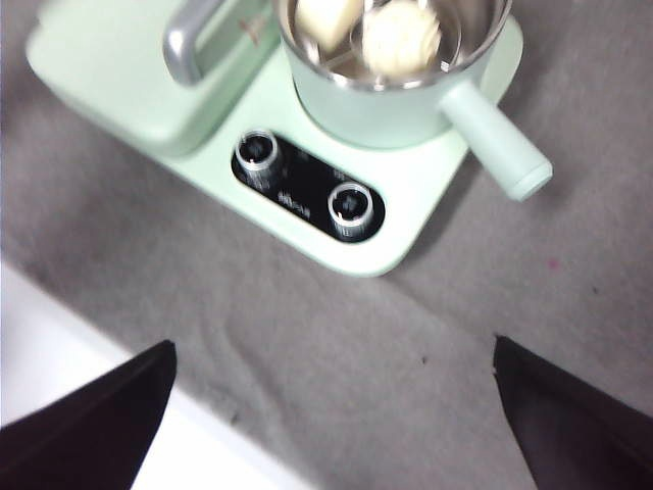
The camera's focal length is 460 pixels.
The z-distance from the camera to the smooth cream bun near (327, 18) is 32.8 centimetres.
The distance of the steamer near (408, 107) from the white ridged bun near (402, 35) is about 5.7 centimetres.
The white ridged bun near (402, 35) has a depth from the camera of 31.9 centimetres.
From the lens, the steamer near (408, 107) is about 30.4 centimetres away.
Between the point at (228, 317) and the point at (545, 417), the lens is nearest to the point at (545, 417).
The distance separating the smooth cream bun near (327, 18) and the point at (171, 279) is roughly 24.9 centimetres.
